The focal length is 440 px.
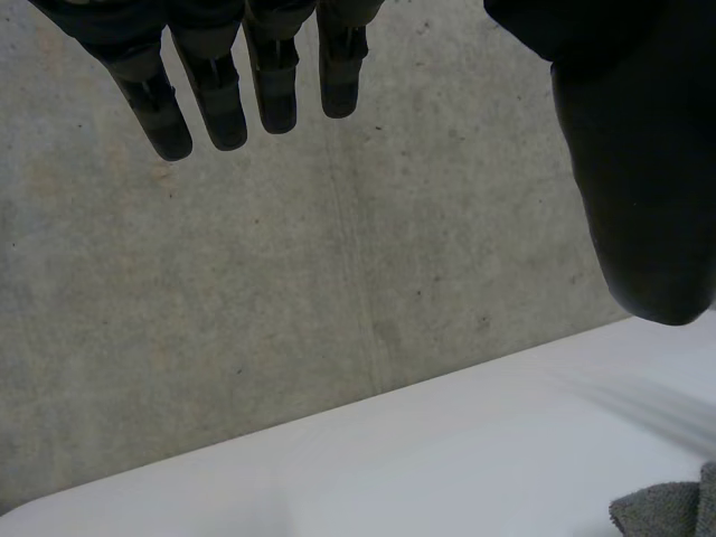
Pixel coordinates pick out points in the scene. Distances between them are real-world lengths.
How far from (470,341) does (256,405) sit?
377 millimetres

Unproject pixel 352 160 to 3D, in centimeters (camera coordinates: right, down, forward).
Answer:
(-1.0, -17.4, 68.5)

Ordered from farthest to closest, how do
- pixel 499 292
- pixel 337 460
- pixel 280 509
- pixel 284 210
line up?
pixel 499 292
pixel 284 210
pixel 337 460
pixel 280 509

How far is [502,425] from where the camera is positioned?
56.1 cm

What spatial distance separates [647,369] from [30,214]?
88.5cm

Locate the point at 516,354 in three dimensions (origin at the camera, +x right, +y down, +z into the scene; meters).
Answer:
(0.286, 0.149, 0.797)

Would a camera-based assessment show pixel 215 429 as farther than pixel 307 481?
Yes

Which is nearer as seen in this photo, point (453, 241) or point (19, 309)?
point (19, 309)

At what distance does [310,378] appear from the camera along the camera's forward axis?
27.59 inches

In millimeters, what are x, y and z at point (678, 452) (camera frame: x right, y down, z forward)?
(328, 185, 447)

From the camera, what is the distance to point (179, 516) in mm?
502

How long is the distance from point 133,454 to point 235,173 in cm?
43.8

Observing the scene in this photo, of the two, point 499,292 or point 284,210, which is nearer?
point 284,210

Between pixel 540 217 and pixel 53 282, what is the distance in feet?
2.549

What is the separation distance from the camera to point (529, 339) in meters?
0.810

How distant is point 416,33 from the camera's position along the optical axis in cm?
69.3

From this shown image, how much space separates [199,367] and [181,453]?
5.28 inches

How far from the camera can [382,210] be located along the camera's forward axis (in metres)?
0.706

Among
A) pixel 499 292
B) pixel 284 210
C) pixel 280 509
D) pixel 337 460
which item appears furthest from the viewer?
pixel 499 292

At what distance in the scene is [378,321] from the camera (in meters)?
0.724

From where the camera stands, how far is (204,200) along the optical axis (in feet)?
2.067

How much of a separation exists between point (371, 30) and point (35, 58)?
0.461 m

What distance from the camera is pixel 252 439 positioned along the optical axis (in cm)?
66.2
